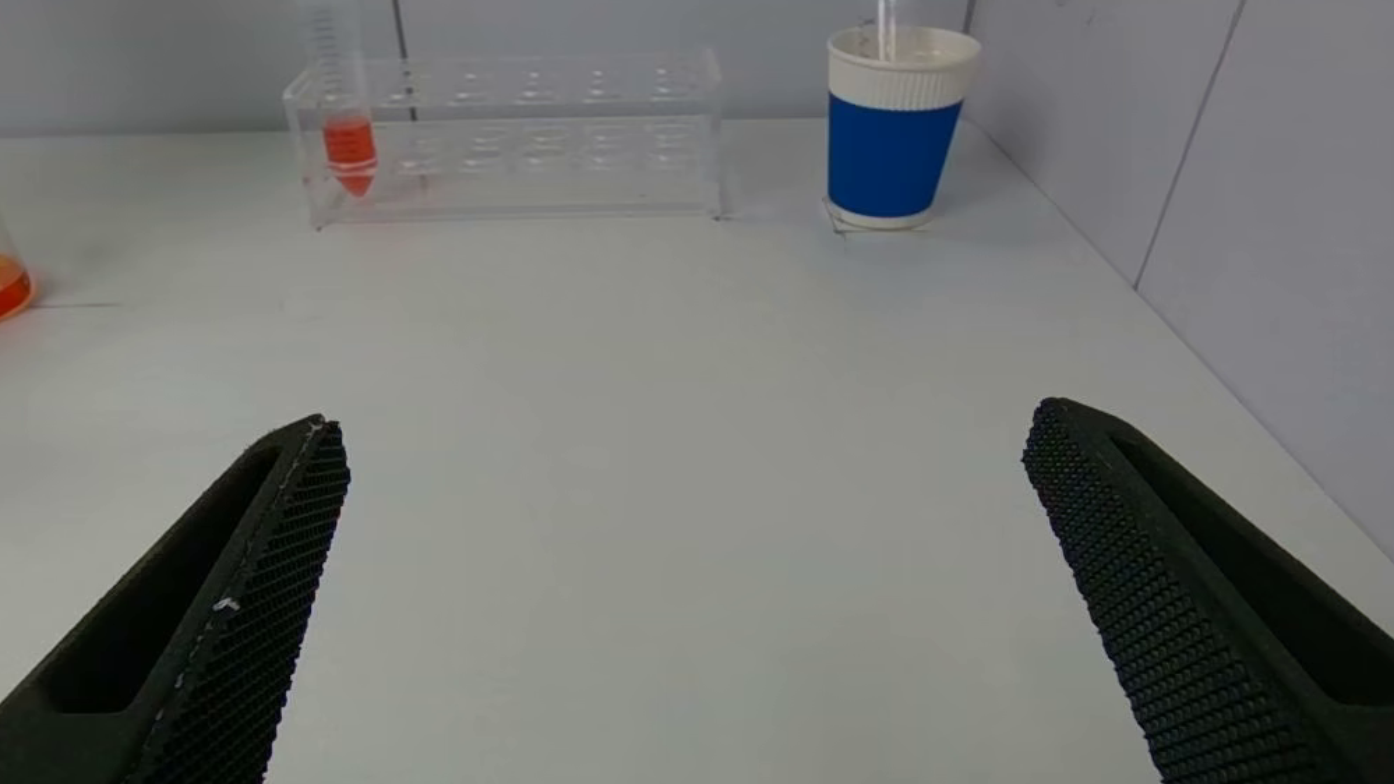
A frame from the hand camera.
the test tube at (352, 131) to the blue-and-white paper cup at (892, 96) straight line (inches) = 11
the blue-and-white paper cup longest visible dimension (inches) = 4
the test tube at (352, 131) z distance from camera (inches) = 20
